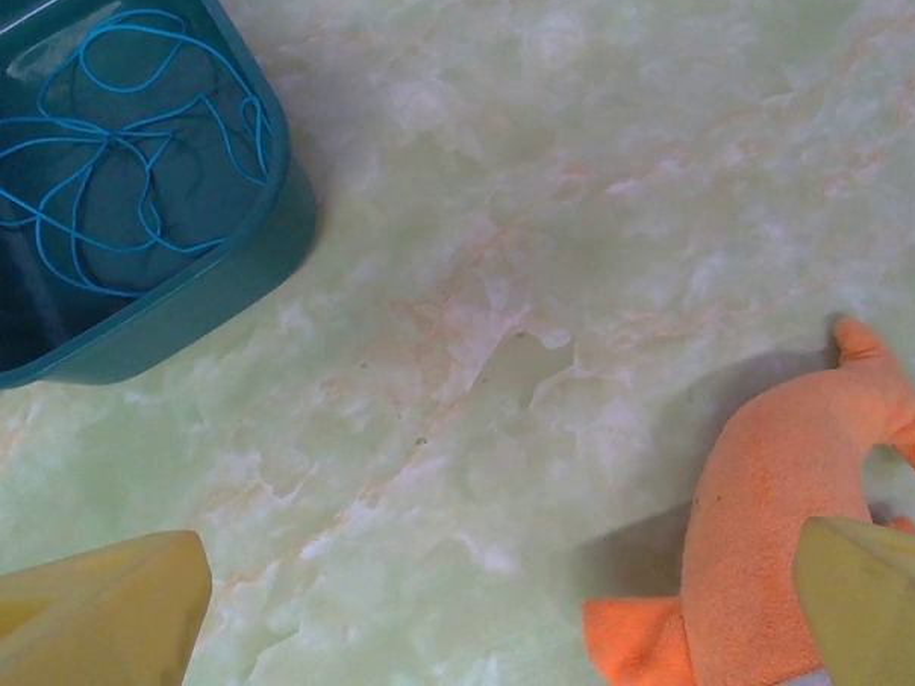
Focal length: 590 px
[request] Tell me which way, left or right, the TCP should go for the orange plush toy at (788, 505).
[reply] right
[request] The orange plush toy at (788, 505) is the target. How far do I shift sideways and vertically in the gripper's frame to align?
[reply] 90 mm right, then 54 mm down
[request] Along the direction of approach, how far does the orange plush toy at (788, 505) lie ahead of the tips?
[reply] approximately 71 mm
